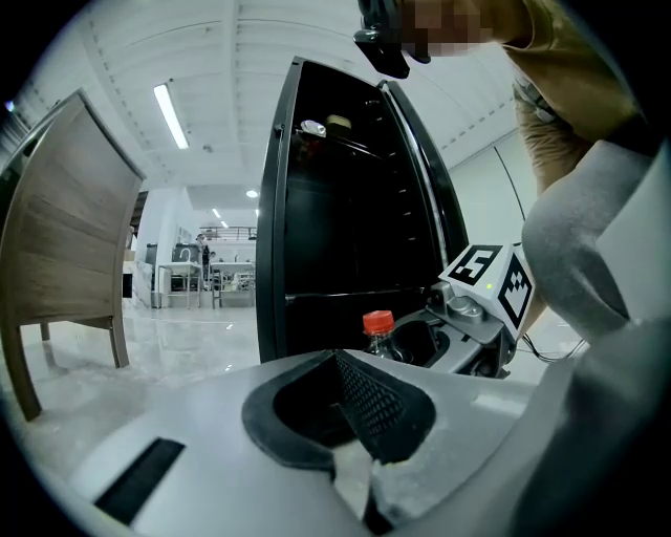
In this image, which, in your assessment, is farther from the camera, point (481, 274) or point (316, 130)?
point (316, 130)

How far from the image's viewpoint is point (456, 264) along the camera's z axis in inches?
6.25

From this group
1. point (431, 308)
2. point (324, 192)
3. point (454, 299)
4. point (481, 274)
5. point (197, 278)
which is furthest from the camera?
point (197, 278)

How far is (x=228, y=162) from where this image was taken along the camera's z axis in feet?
8.248

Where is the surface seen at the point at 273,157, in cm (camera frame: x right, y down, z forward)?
(-10.0, -17.4, 20.6)

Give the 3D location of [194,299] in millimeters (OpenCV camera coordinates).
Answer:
(-2862, 590, 2513)

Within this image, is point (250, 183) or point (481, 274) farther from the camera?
point (250, 183)

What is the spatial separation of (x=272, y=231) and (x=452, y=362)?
9.13 inches

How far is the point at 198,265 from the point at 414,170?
352.3 centimetres

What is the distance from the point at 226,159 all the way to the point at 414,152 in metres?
3.749

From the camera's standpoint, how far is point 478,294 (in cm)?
10.7

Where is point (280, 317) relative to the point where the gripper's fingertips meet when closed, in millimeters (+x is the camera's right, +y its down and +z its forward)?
(-78, 4, 72)

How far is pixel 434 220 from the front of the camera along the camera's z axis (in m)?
0.339

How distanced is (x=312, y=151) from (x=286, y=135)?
0.143 metres

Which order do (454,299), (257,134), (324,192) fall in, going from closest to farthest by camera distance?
(454,299), (324,192), (257,134)

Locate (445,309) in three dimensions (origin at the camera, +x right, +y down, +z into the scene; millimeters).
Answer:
(114, 43, 148)

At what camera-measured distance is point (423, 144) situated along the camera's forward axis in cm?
34.4

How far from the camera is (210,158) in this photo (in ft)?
7.448

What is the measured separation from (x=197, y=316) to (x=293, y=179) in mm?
2096

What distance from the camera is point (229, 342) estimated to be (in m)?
0.765

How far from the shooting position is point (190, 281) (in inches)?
100.66

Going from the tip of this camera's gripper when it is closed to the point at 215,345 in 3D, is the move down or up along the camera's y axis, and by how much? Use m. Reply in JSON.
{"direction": "down", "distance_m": 0.357}

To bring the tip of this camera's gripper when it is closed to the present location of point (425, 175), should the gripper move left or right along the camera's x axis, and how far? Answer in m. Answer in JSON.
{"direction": "right", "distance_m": 0.220}

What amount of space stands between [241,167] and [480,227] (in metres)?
5.039

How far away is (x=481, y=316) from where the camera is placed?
4.30 inches

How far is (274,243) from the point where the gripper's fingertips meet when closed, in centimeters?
14.8

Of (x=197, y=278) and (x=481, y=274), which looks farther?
(x=197, y=278)
